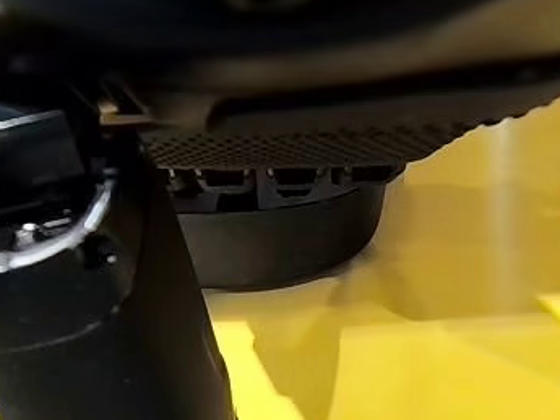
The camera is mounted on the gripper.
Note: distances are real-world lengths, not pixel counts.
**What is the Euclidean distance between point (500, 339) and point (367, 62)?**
115 mm.

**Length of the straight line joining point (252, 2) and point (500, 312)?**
134 mm.

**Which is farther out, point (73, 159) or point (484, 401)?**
Point (484, 401).

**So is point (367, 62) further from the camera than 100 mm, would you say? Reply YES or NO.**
NO.

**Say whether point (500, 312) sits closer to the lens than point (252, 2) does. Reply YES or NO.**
NO.

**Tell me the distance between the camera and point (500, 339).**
142 mm.

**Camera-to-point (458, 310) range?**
158 mm.

